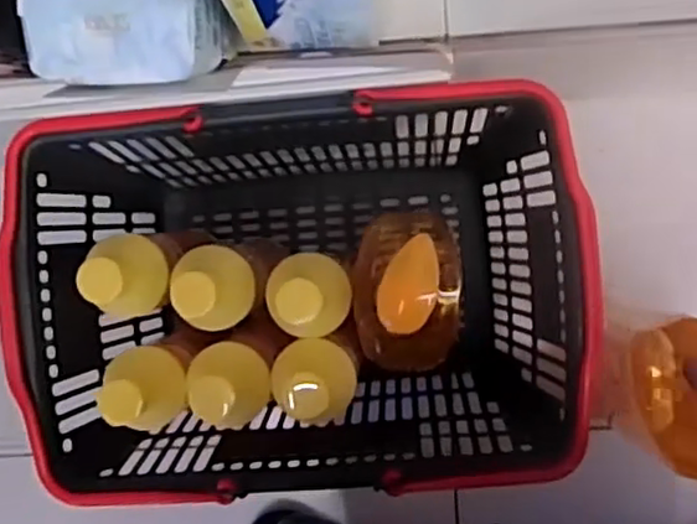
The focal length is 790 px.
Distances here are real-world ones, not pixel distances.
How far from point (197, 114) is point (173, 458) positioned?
0.236 meters

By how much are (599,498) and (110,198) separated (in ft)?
1.639

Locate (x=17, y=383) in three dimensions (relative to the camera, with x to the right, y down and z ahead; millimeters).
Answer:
(-215, 79, 515)

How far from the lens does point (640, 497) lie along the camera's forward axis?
708 millimetres

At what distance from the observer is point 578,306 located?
49.4cm

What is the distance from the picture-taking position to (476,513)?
0.707 m

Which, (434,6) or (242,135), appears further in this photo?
(242,135)

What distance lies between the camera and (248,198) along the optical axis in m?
0.721

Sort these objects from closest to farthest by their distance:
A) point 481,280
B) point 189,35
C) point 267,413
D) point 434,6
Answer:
point 189,35 → point 434,6 → point 267,413 → point 481,280

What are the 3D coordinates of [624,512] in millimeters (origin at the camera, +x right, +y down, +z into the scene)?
(249, 226, 708)

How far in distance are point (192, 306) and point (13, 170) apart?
0.158 m

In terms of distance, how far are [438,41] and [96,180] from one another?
0.293 meters

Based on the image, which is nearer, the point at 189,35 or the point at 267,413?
the point at 189,35

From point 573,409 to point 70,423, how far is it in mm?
338

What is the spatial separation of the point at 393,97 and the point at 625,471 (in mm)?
431

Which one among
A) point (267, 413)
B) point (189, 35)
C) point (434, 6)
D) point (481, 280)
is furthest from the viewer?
point (481, 280)

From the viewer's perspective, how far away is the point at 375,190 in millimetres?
686

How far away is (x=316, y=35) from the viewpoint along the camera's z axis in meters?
0.401

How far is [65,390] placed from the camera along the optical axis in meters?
0.545

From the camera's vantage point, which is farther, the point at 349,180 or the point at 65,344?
the point at 349,180

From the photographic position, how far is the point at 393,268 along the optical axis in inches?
17.80

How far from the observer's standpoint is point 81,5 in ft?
1.166

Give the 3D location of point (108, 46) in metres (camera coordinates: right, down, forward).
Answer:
(-0.110, -0.099, 0.363)
